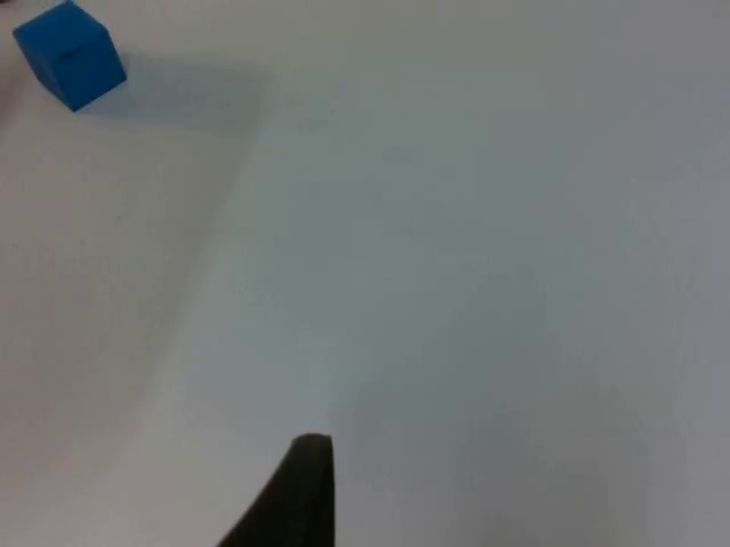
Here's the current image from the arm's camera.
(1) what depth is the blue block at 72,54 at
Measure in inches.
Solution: 19.1 inches.
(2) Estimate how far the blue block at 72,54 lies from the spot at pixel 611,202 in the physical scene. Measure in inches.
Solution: They're about 15.0 inches apart.
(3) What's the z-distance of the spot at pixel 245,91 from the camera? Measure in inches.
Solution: Roughly 20.6 inches.
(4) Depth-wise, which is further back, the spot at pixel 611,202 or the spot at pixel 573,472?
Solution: The spot at pixel 611,202 lies farther out.
